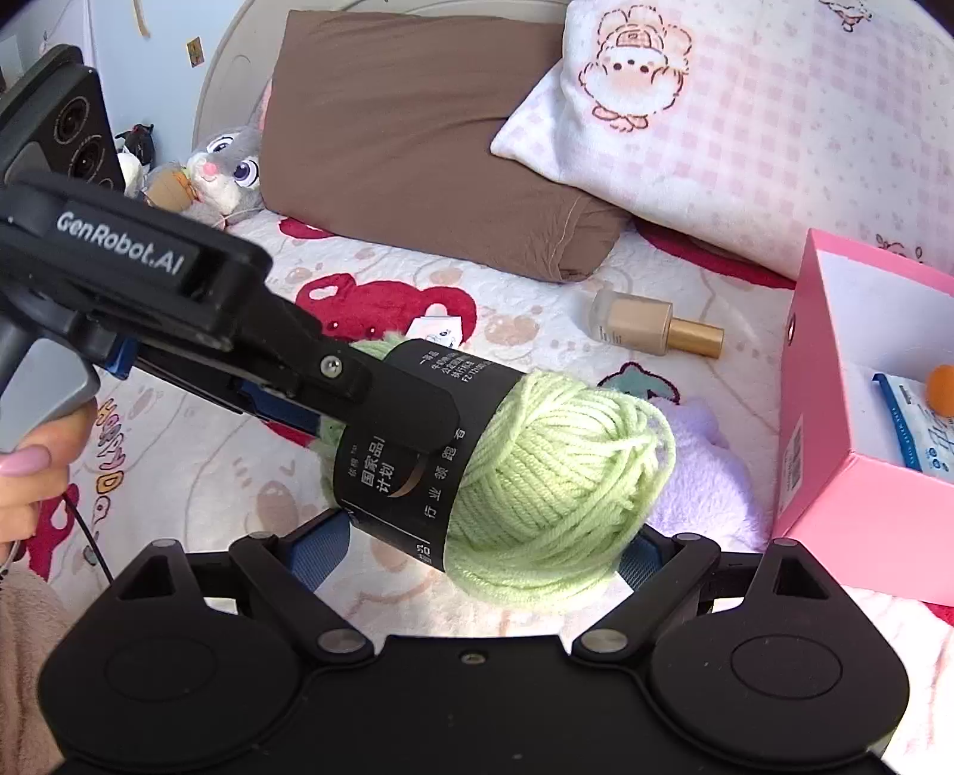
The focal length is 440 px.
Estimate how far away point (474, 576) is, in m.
0.111
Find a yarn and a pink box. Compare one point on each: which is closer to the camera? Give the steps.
Yarn: at (567, 469), depth ~ 10.2 cm
Pink box: at (833, 474), depth ~ 13.4 cm
Compare the depths: 10.2 < 13.4
Closer: yarn
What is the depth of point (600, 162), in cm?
33.3
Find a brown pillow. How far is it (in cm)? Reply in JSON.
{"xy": [389, 108], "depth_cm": 45.1}
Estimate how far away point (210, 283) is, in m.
0.061
